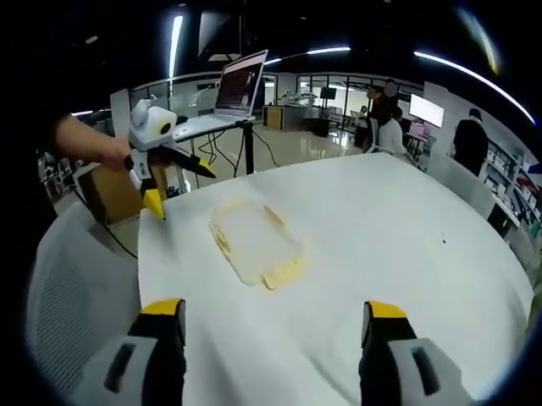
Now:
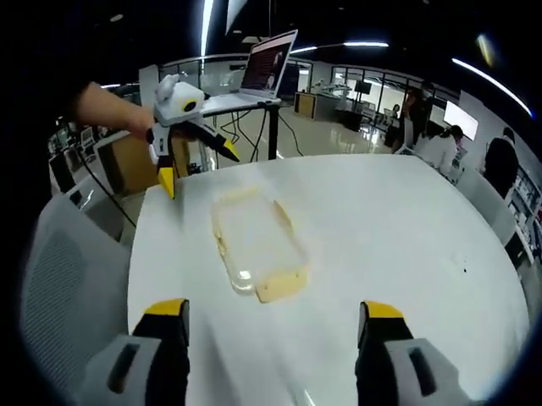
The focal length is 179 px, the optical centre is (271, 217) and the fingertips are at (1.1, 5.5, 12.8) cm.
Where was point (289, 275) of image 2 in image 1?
[289, 264]
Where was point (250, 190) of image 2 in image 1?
[240, 200]
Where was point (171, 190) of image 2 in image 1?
[160, 211]
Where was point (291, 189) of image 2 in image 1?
[278, 195]
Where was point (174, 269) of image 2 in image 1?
[183, 274]
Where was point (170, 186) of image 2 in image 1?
[159, 207]
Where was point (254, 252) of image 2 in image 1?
[255, 250]
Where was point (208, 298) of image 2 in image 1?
[220, 293]
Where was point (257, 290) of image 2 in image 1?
[265, 279]
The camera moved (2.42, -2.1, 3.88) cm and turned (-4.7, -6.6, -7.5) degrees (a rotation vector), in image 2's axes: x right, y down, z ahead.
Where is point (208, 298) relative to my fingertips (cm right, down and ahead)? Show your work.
Same point in image 1: (220, 293)
Lens distortion: significant, but it mostly cancels in the depth
Corrected for the turn = (220, 293) rotated by (4.7, 6.6, 7.5) degrees = (235, 269)
Disparity in y = 269 − 298 = -29 px
Pixels from centre = 269 − 217 = 52 px
Depth = (focal length × move down − pixels from centre × move ahead) / disparity = (179 × (-2.1) − 52 × 3.88) / (-29) = (-375.9 − 201.76) / (-29) = -577.66 / (-29) = 19.9 cm
Right of the camera ≈ -8.0 cm
Down from the camera ≈ 10.2 cm
Offset = (right, down, depth) − fingertips = (-8.0, 10.2, 19.9) − (1.1, 5.5, 12.8) = (-9.1, 4.7, 7.1) cm
Between the fingers? no
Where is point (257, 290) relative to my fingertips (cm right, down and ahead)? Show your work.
Same point in image 1: (265, 279)
Lens distortion: too large to triangulate
Depth ≈ 19.9 cm
Right of the camera ≈ -1.7 cm
Down from the camera ≈ 8.7 cm
Offset = (right, down, depth) − fingertips = (-1.7, 8.7, 19.9) − (1.1, 5.5, 12.8) = (-2.8, 3.2, 7.1) cm
Between the fingers? no
